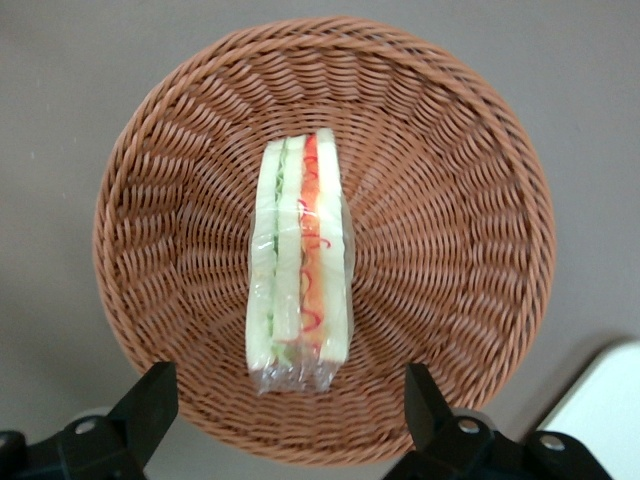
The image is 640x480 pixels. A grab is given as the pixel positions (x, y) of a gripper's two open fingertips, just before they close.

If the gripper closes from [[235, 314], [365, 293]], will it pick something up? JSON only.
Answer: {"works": true}

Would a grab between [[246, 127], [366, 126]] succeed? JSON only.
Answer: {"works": false, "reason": "slips"}

